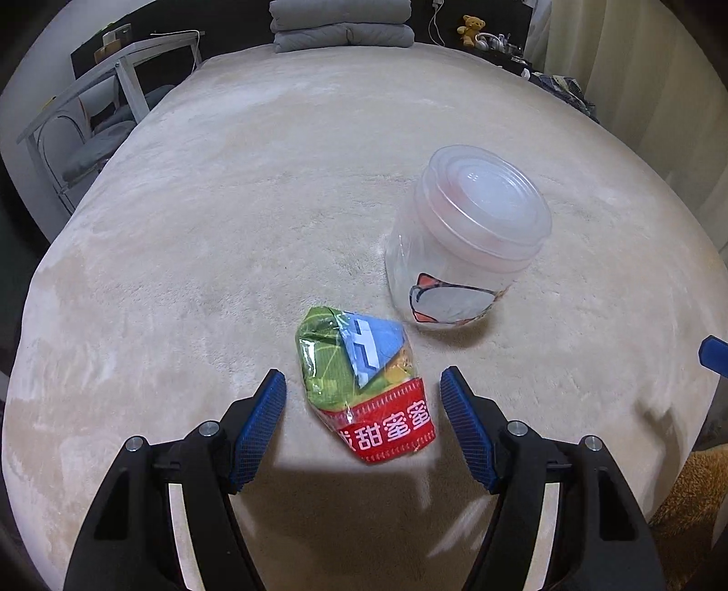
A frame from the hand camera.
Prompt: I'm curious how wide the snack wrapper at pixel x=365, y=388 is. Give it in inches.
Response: Probably around 1.8 in.

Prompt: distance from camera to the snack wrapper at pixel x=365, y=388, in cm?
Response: Depth: 10.5 cm.

